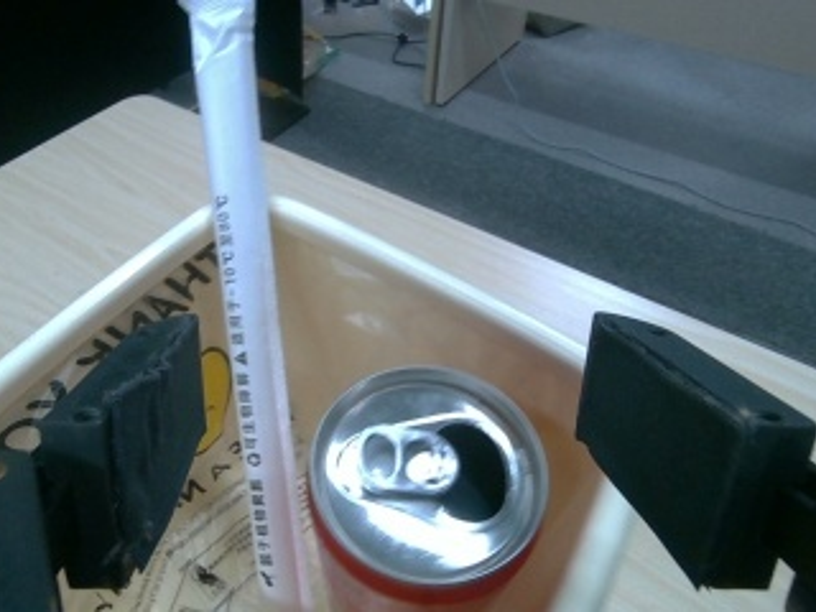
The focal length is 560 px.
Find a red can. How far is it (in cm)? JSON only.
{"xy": [427, 462], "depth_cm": 12.9}
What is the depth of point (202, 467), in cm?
25.7
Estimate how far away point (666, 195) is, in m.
1.396
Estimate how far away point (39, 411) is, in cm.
16.8
